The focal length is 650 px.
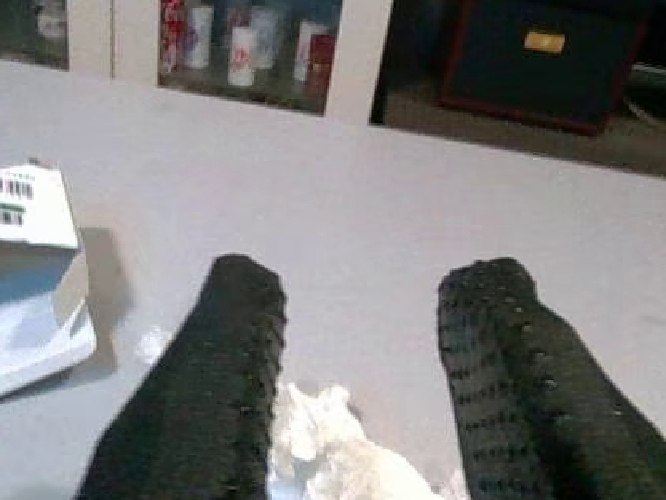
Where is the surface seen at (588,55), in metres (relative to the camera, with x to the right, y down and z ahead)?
(0.348, -0.266, 0.875)

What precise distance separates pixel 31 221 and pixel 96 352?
4.9 centimetres

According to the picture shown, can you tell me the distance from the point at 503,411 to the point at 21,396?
173 mm

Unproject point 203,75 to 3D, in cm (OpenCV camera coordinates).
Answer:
(-18.5, -24.9, 91.1)

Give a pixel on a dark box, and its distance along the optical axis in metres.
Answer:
(556,29), 0.866 metres

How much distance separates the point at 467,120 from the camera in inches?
36.35

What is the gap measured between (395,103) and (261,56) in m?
0.21

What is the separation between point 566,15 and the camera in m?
0.86

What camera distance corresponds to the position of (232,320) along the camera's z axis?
0.260ft

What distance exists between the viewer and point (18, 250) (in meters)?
0.21

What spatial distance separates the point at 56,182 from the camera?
23.4 centimetres

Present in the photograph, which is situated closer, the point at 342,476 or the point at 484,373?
the point at 484,373

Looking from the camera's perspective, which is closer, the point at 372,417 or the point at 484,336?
the point at 484,336

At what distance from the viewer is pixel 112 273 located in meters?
0.26

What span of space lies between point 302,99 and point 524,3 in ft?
1.07

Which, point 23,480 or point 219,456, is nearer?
point 219,456

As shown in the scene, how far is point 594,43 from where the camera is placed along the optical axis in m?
0.87

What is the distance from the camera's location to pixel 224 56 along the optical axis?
906 millimetres
